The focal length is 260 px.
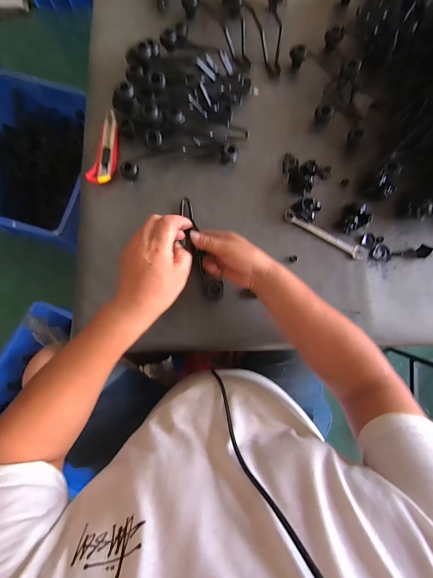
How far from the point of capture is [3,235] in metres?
1.206

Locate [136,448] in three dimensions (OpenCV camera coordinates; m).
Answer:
(-0.097, 0.194, 0.311)

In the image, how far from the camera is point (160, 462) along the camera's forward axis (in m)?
0.275

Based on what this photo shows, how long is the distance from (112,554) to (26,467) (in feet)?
0.476

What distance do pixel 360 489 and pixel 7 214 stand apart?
1.357 metres

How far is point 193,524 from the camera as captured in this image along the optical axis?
20.9 centimetres

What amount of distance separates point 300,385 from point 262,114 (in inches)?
22.18

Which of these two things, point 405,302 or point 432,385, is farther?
point 432,385

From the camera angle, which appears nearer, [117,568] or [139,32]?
[117,568]

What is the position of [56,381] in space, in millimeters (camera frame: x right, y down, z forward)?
(-188, 109, 301)

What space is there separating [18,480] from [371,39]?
2.858 feet

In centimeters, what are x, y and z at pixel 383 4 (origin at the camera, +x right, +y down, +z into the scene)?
(33.7, -57.5, 51.7)

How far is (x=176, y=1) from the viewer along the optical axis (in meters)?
0.543

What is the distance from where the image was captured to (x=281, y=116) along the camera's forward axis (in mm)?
524

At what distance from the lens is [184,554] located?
0.189 metres

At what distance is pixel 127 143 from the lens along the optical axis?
20.21 inches

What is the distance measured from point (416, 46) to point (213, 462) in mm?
806

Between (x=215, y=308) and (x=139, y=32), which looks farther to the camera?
(x=139, y=32)

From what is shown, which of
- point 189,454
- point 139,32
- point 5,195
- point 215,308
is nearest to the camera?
point 189,454

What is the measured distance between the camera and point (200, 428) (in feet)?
1.106

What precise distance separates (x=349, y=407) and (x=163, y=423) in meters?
0.258

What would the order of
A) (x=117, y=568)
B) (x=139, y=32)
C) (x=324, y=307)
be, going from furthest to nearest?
(x=139, y=32) → (x=324, y=307) → (x=117, y=568)

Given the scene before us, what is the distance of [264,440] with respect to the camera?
310 millimetres
